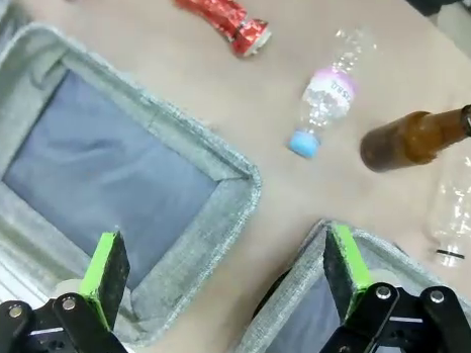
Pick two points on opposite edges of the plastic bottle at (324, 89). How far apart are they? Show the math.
Actual span ≈ 5.2 cm
Edge pixels: (309, 82), (351, 103)
Span in pixels = √((351 − 309)² + (103 − 82)²) = 47 px
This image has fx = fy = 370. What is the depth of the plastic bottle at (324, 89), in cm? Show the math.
Depth = focal length × actual span ÷ span in pixels = 370 × 5.2 ÷ 47 = 40.9 cm
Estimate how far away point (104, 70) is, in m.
0.329
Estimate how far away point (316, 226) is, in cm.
40.2
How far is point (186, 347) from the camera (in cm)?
38.4
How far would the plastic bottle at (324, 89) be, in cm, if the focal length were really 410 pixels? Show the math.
Depth = focal length × actual span ÷ span in pixels = 410 × 5.2 ÷ 47 = 45.4 cm
